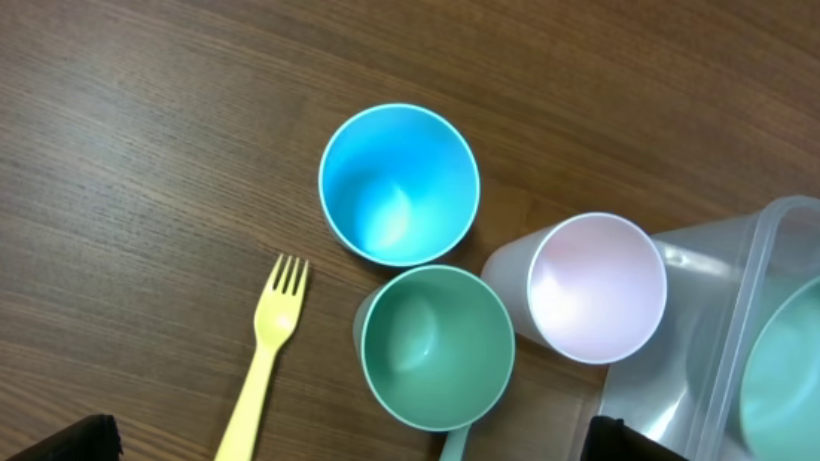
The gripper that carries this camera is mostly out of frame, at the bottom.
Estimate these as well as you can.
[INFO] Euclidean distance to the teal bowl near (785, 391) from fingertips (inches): 14
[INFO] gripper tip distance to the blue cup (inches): 9
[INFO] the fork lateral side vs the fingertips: left
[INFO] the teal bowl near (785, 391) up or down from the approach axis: down
